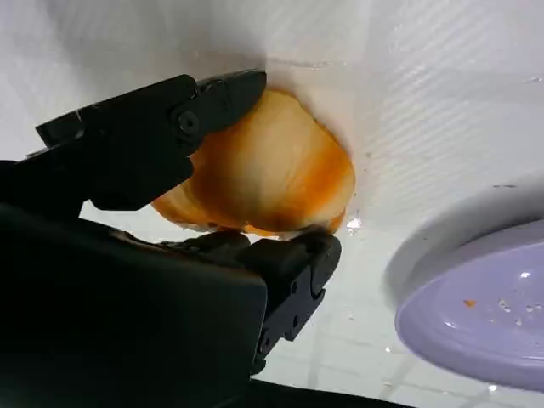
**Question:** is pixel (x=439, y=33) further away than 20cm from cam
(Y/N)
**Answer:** N

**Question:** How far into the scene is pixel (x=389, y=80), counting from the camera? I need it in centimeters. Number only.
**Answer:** 13.4

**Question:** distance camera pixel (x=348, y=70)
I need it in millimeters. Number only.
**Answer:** 134

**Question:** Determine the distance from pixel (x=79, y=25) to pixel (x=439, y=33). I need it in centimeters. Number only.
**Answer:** 14.7

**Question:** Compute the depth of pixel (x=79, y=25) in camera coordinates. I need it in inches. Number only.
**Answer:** 5.6

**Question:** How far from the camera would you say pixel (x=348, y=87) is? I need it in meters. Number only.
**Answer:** 0.139

